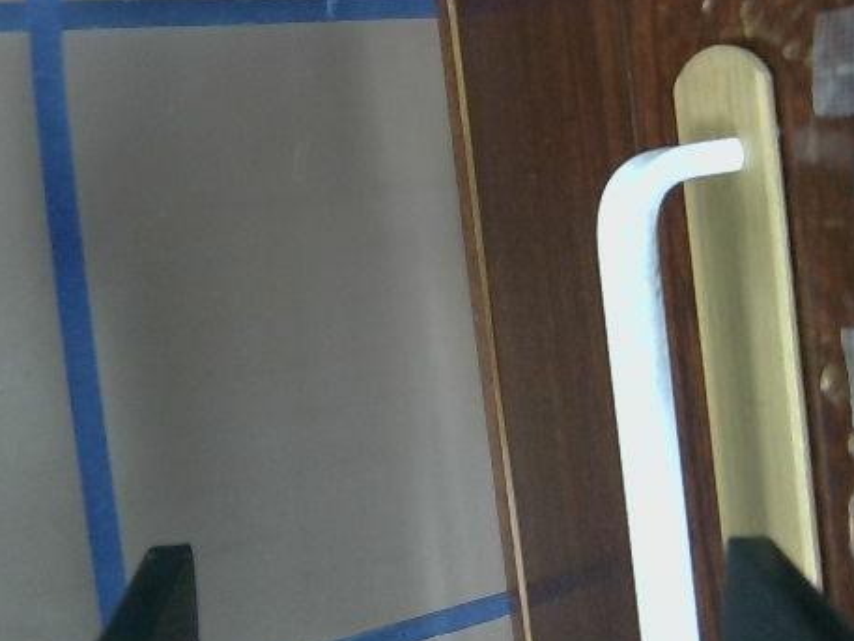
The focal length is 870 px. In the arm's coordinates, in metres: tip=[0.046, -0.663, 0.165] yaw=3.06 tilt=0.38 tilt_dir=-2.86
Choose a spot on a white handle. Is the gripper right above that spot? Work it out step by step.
White handle: pixel (628, 213)
Going straight down, the gripper lands at: (265, 416)
Error right in the image ≈ 0.049 m
Error up in the image ≈ 0.065 m
Image right, in the arm's axes = (cos(yaw), sin(yaw)) = (cos(3.06), sin(3.06)) = (-0.997, 0.082)
Image up, in the arm's axes = (-sin(yaw), cos(yaw)) = (-0.082, -0.997)
Move = error right * image right + error up * image up = 0.049 * (-0.997, 0.082) + 0.065 * (-0.082, -0.997) = (-0.054, -0.061) m
Goal = tip + move = (0.046, -0.663) + (-0.054, -0.061) = (-0.008, -0.724) m
Distance to move = sqrt((-0.054)^2 + (-0.061)^2) = 0.081 m
Lined up (within 0.02 m)? 0.081 >= 0.02, so no
